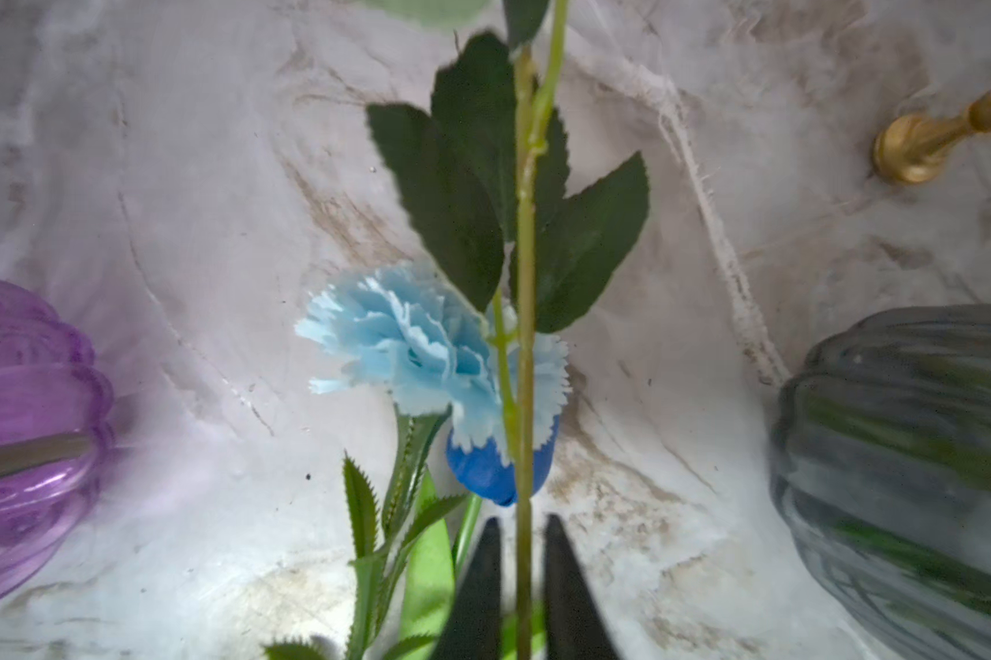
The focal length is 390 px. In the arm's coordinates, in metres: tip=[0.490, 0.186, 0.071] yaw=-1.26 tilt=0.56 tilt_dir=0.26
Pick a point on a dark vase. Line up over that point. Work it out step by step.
Dark vase: at (937, 482)
Spot straight below the gripper: (526, 537)
Error right in the picture ≈ 0.095 m
Error up in the picture ≈ 0.015 m
Picture right, in the arm's axes = (cos(yaw), sin(yaw)) = (cos(-1.26), sin(-1.26)) = (0.306, -0.952)
Picture up, in the arm's axes = (-sin(yaw), cos(yaw)) = (0.952, 0.306)
Move = error right × picture right + error up × picture up = 0.095 × (0.306, -0.952) + 0.015 × (0.952, 0.306) = (0.043, -0.086) m
New position = tip + move = (0.490, 0.186) + (0.043, -0.086) = (0.533, 0.100) m
Distance to move = √(0.043² + (-0.086)²) = 0.096 m
Lined up before the move (within 0.02 m)? 0.096 ≥ 0.02, so no
